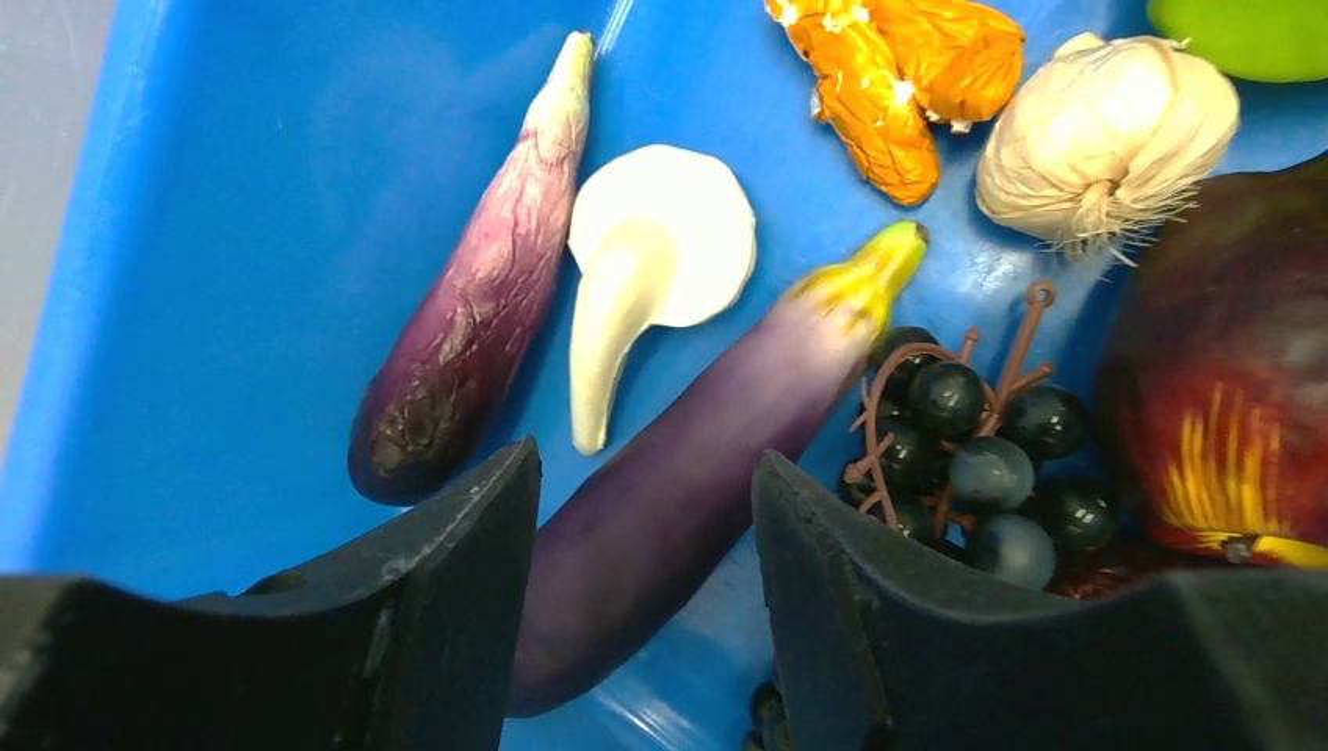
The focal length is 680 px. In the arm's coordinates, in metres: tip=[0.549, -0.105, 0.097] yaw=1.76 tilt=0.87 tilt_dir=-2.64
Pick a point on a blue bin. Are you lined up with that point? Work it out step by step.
Blue bin: pixel (301, 132)
Spot straight below the gripper: (697, 441)
Offset right in the picture ≈ -0.091 m
Offset up in the picture ≈ 0.082 m
Picture right, in the arm's axes = (cos(yaw), sin(yaw)) = (cos(1.76), sin(1.76)) = (-0.188, 0.982)
Picture up, in the arm's axes = (-sin(yaw), cos(yaw)) = (-0.982, -0.188)
Move = offset right × picture right + offset up × picture up = -0.091 × (-0.188, 0.982) + 0.082 × (-0.982, -0.188) = (-0.063, -0.105) m
New position = tip + move = (0.549, -0.105) + (-0.063, -0.105) = (0.486, -0.210) m
Distance to move = √((-0.063)² + (-0.105)²) = 0.122 m
Lined up (within 0.02 m)? 0.122 ≥ 0.02, so no
